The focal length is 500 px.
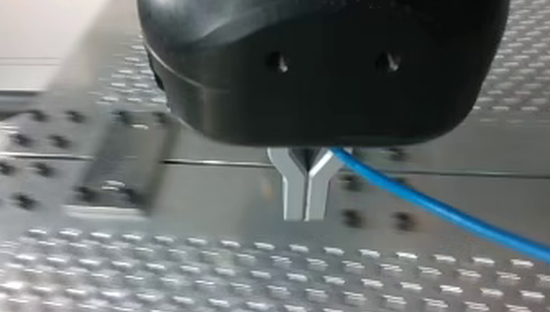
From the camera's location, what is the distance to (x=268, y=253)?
0.283 m

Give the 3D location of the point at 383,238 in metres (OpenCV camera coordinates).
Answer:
(0.063, 0.048, 0.286)

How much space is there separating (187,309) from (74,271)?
7.4 cm

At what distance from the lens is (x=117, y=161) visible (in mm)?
345

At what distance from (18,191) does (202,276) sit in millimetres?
151

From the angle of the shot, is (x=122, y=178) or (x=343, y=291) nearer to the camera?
(x=343, y=291)

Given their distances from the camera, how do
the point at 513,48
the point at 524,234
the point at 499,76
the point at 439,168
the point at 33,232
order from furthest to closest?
the point at 513,48 → the point at 499,76 → the point at 439,168 → the point at 33,232 → the point at 524,234

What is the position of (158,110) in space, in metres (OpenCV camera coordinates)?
(-0.091, -0.035, 0.392)

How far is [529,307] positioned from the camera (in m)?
0.249

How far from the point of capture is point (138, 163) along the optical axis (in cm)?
34.2

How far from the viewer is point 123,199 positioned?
31.6 cm

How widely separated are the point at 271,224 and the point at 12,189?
0.180m

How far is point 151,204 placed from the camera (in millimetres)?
317

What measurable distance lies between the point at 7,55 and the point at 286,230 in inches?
70.47

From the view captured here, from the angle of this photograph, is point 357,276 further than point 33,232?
No

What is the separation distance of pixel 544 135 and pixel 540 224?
0.084 m

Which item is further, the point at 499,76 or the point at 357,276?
the point at 499,76

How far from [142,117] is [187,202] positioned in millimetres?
98

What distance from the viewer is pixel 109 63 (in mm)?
451

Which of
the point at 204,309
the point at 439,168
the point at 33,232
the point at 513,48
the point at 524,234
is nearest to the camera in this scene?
the point at 204,309

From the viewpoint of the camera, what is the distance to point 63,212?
316 millimetres

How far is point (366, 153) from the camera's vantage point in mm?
342

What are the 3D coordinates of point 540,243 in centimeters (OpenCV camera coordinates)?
(14.8, 4.9, 27.8)
